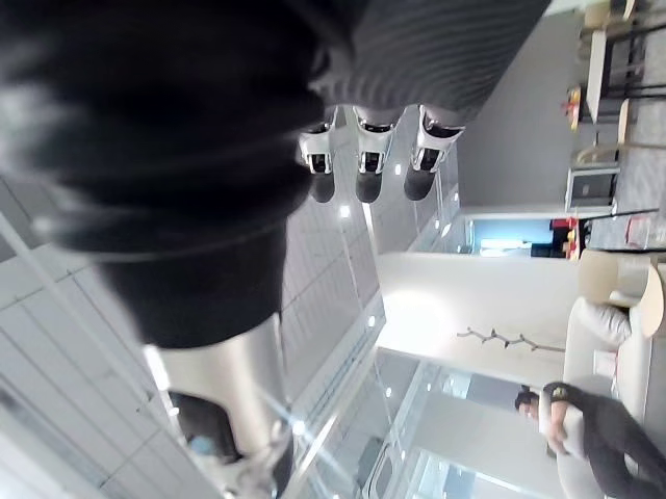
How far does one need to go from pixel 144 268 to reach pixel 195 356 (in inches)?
0.95

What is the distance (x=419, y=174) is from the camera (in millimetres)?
162

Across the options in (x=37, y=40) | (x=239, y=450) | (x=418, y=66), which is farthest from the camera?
(x=239, y=450)

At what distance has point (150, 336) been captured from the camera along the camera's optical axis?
68 millimetres

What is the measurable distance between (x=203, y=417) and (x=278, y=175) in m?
0.06

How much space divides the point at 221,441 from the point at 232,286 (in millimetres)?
53

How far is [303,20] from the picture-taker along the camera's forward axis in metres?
0.05

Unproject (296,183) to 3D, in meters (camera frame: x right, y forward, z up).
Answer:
(-0.006, 0.066, 0.016)

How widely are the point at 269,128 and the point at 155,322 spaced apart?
4.6 centimetres

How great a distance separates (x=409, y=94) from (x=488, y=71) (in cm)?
1.8

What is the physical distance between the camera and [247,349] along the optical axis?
0.08 m

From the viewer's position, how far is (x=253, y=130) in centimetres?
5.3

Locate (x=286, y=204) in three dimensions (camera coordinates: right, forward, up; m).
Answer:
(-0.008, 0.066, 0.012)

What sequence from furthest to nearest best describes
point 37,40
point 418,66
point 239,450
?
point 239,450 → point 418,66 → point 37,40

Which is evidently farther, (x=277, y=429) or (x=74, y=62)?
(x=277, y=429)

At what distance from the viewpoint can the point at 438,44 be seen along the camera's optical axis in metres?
0.07

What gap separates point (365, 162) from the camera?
0.553 ft

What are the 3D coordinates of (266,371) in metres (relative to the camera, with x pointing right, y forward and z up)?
(-0.015, 0.083, -0.029)

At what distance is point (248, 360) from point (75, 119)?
0.06 metres

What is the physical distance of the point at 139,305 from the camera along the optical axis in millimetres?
64

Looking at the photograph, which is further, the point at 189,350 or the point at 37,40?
the point at 189,350

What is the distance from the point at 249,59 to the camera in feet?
0.16

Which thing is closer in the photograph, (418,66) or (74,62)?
(74,62)
